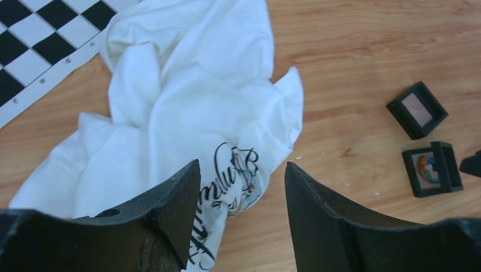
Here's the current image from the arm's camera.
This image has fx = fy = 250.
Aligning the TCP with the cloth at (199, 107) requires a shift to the left.
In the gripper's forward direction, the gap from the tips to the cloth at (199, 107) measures 10.1 centimeters.
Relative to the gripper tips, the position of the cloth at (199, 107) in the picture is higher.
